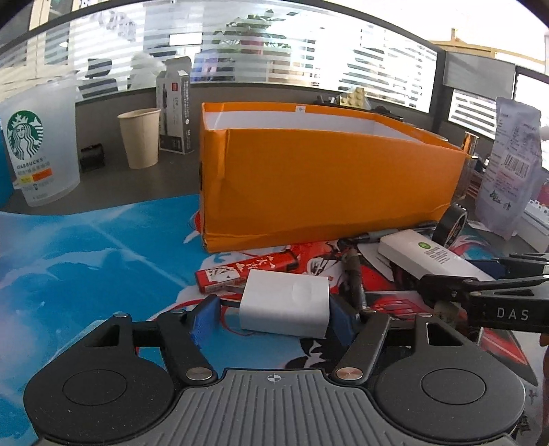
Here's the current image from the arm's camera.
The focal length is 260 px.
Input: How far off is the orange-rimmed cardboard box at (288,174) from whoever took this picture?
Output: 18.7 centimetres
Input: Determine the distance from the white adapter block at (412,251) to the beige paper cup at (138,124).
Output: 40.0 centimetres
Input: Measure the width of the white charger block at (279,302) from the image.
Output: 4.9 centimetres
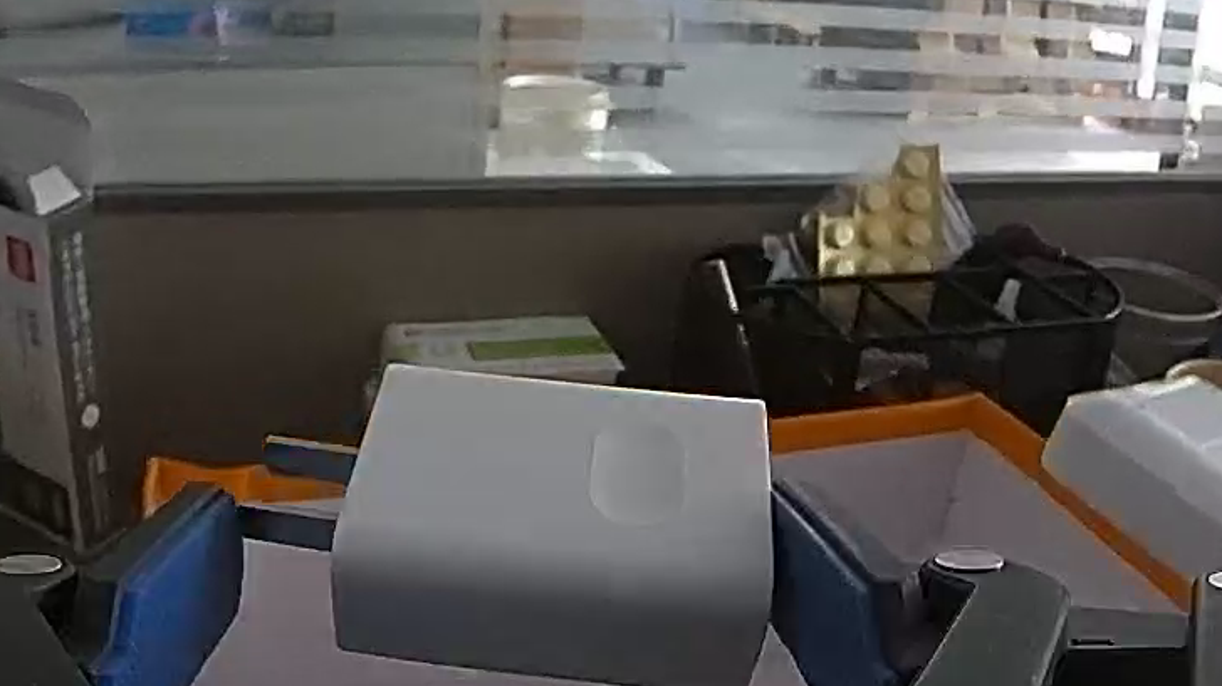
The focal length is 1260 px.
Input: How far off is the white charger block at (546,529) from whoever took this picture?
Output: 13.5 centimetres
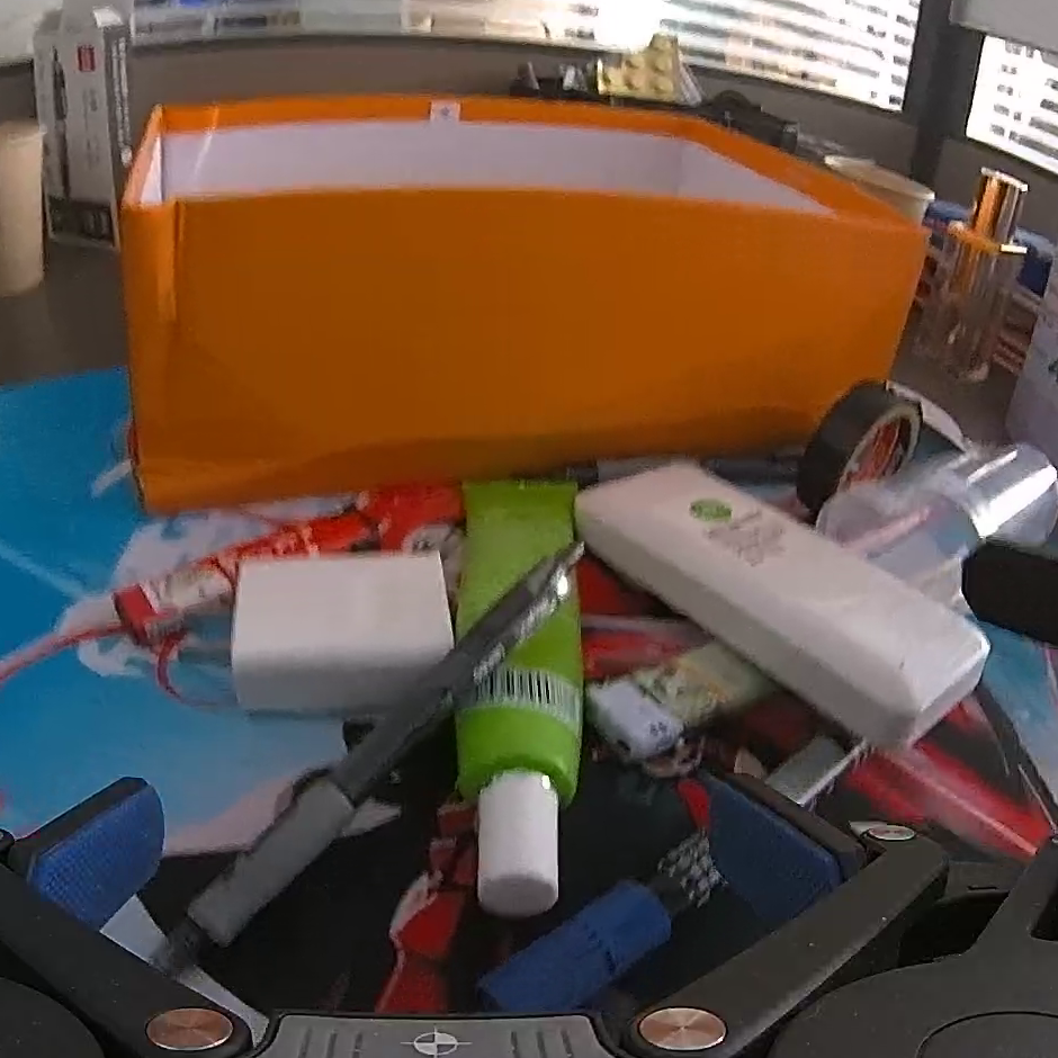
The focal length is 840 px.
Input: How far off is the white power bank at (884,658) from whoever took this picture?
Output: 18.7 centimetres
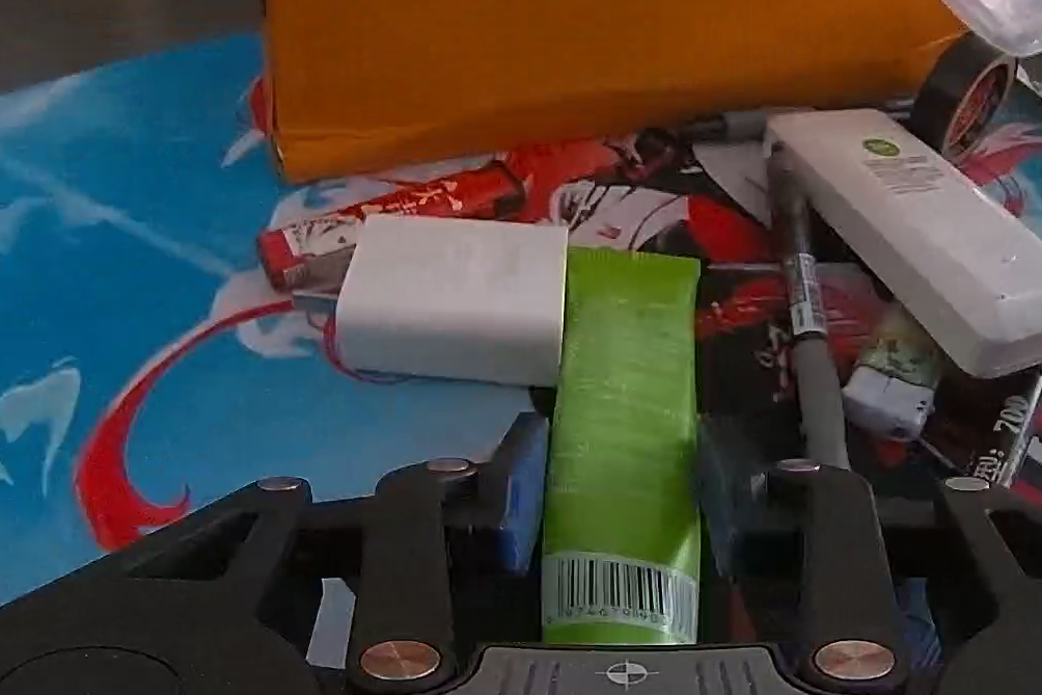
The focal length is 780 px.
Input: How far off is the green packet at (619,525) from whoever took this picture?
Output: 12.4 centimetres
